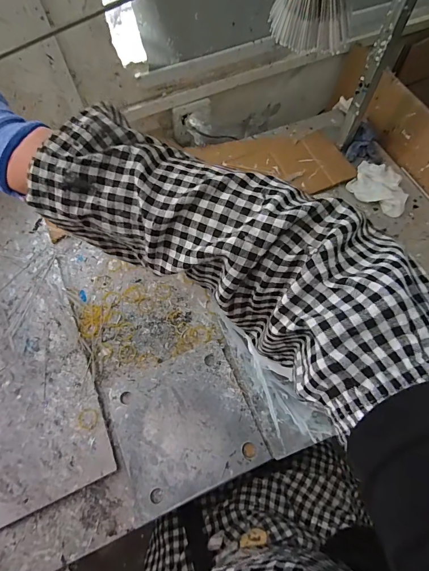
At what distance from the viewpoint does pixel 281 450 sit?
1.550 feet

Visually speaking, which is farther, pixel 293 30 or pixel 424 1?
pixel 424 1

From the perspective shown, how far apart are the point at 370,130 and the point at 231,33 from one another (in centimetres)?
33.2

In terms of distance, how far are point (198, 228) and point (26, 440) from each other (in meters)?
0.445

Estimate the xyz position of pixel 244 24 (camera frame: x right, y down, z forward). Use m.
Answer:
(0.055, -0.484, 0.606)

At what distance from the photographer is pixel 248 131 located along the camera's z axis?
83.3cm

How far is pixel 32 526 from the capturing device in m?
0.433

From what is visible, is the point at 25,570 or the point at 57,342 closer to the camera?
the point at 25,570

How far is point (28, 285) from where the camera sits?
57.1 cm

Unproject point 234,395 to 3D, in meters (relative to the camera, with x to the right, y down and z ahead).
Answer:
(0.030, 0.169, 0.505)

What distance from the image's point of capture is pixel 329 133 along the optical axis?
71.0 cm

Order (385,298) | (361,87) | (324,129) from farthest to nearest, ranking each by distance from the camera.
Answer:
1. (324,129)
2. (361,87)
3. (385,298)

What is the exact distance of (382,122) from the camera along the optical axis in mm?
714

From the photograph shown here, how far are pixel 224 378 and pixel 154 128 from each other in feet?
1.801

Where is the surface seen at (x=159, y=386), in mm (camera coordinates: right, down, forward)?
(-85, 156, 509)

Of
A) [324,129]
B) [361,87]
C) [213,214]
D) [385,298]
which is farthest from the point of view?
[324,129]

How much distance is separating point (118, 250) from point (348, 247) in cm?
18.7

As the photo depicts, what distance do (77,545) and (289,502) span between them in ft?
1.001

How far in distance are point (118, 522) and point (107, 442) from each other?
10.1 cm

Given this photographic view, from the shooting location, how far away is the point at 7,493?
0.439 m

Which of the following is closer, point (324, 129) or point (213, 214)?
point (213, 214)

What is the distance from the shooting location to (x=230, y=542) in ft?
1.570

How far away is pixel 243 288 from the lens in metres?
0.237
